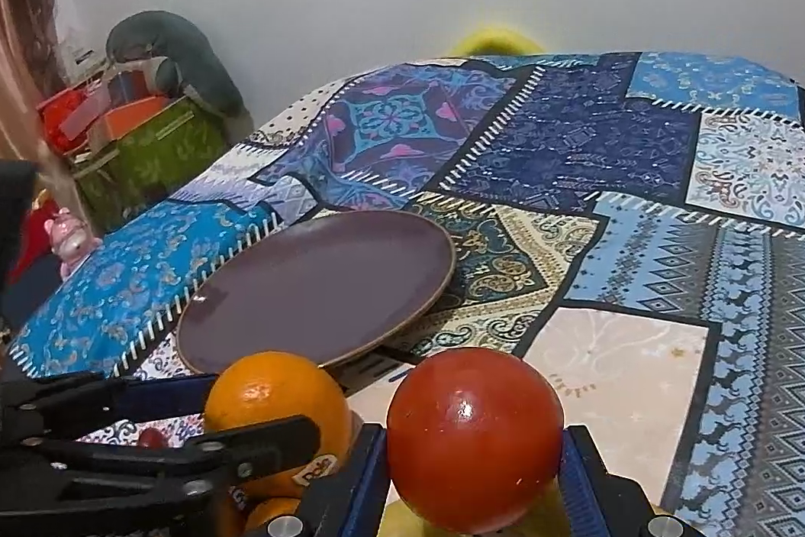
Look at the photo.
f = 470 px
Question: Estimate the distance from the camera to the plate at (324, 289). Tell me briefly.
Answer: Roughly 31.8 cm from the viewpoint.

Question: The red tomato at (473, 419): how wide? Tell me briefly.
Answer: Around 4.2 cm, I'd say.

Question: How far away does the green box at (133, 171) sit from the point where this was shot? Tell me briefly.
Answer: I'd estimate 112.4 cm.

